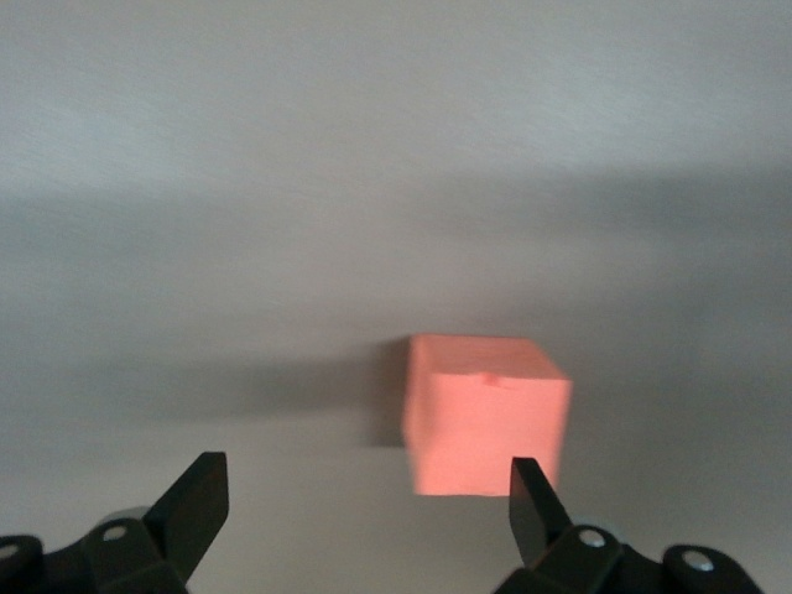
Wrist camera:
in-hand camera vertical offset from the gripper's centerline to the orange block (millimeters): up by 18
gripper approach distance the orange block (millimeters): 40
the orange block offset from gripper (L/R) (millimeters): right by 47
